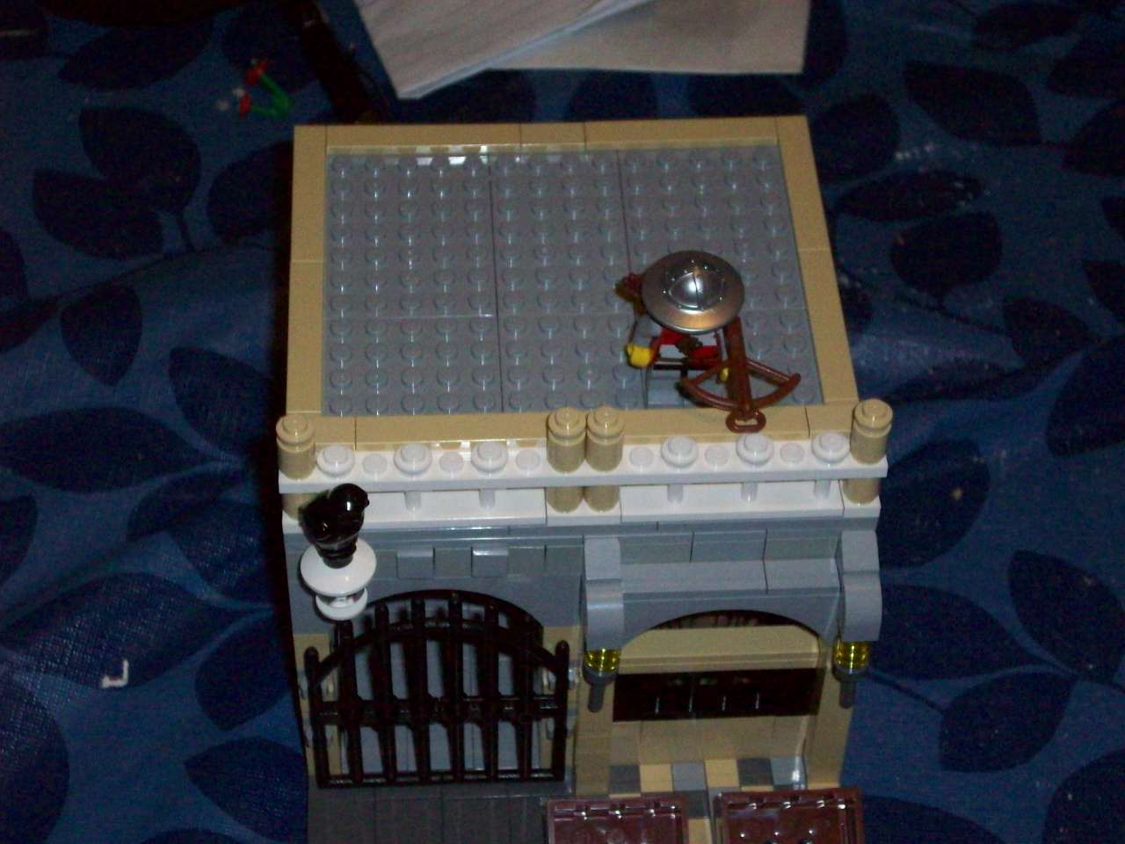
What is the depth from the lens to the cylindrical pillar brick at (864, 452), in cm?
53.1
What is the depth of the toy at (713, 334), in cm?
54.7
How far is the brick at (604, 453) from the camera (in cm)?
52.8
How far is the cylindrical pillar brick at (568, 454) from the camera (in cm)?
52.8
